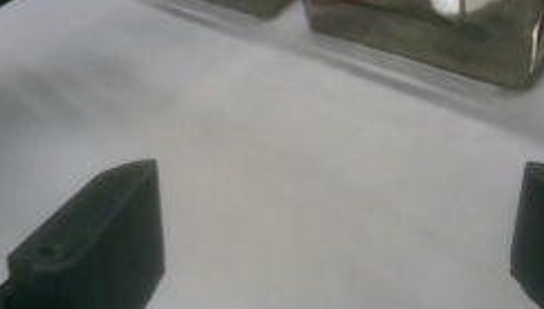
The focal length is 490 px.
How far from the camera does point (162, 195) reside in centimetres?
25.8

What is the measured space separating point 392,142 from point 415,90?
0.126 feet

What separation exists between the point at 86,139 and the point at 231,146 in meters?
0.10

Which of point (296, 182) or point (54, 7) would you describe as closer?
point (296, 182)

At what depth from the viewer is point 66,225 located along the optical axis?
0.07m

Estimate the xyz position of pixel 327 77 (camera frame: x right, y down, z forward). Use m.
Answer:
(0.033, -0.046, 0.287)

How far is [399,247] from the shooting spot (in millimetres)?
200

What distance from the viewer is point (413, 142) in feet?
0.77

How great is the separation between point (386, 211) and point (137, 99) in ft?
0.62

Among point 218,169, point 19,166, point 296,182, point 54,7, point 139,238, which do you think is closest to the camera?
point 139,238

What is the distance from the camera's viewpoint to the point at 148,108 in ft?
1.03

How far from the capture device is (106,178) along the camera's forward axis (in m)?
0.09

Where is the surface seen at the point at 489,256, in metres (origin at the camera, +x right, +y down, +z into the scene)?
(0.085, 0.040, 0.186)

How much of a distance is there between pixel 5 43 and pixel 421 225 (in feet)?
1.31

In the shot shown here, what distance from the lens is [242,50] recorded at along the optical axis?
33.1 centimetres

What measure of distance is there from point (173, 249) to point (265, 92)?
0.364ft

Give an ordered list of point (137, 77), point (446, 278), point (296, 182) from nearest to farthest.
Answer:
point (446, 278)
point (296, 182)
point (137, 77)

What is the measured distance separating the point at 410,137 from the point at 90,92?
0.23m

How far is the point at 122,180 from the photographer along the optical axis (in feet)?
0.29

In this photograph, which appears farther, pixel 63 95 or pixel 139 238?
pixel 63 95

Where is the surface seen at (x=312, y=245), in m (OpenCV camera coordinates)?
(0.018, 0.040, 0.212)

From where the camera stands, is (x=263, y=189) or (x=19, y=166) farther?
(x=19, y=166)

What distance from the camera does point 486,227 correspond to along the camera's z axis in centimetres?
19.5
